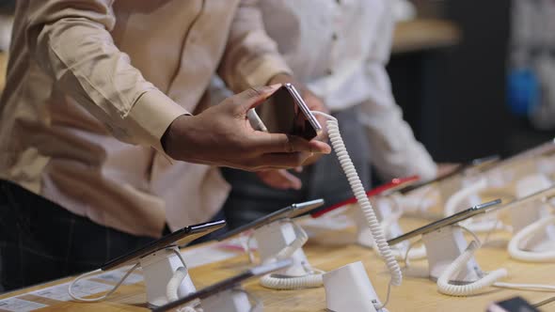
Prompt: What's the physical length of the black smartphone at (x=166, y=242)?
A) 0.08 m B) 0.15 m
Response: B

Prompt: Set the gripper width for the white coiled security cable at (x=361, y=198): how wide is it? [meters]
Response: 0.01 m.

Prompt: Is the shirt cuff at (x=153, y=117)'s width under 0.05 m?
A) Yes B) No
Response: B

